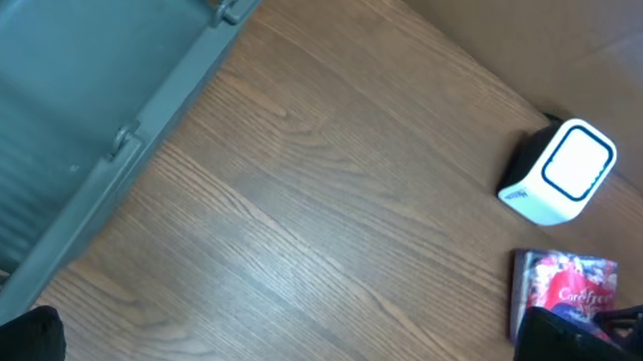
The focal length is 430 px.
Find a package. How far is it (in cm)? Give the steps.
Pixel: (565, 283)
Edges: (511, 294), (612, 300)
Apparent span = √((612 - 511)² + (300 - 294)²) = 101 px
Actual span ≈ 13.2 cm
Depth = focal length × actual span / apparent span = 430 × 13.2 / 101 = 56.2 cm
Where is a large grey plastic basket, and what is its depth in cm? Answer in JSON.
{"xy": [69, 33], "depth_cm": 49.6}
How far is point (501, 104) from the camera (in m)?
0.638
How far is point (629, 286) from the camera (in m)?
0.632
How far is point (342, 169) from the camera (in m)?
0.558
